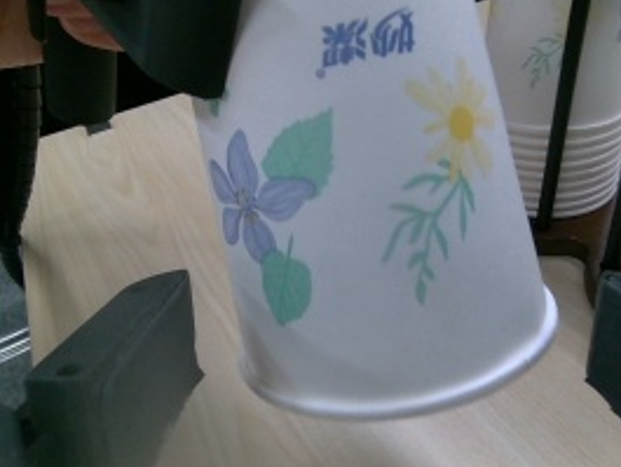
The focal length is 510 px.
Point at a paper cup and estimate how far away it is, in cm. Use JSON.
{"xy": [397, 308], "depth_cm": 7.1}
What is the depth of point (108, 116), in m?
0.195
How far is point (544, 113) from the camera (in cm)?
21.5
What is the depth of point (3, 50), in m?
0.187
